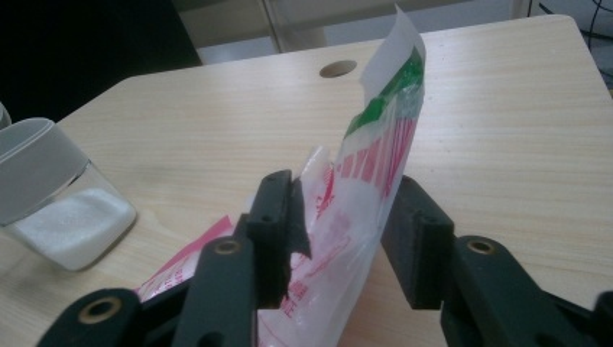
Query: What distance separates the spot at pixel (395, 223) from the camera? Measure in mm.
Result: Close to 88 millimeters.
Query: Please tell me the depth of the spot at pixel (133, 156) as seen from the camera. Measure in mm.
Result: 390 millimeters from the camera.
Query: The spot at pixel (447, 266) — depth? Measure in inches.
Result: 2.8 inches or so.
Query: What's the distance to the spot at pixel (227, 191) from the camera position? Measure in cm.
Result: About 28.0 centimeters from the camera.
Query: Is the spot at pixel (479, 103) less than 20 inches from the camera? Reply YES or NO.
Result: YES
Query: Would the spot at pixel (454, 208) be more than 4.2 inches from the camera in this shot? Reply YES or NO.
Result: YES
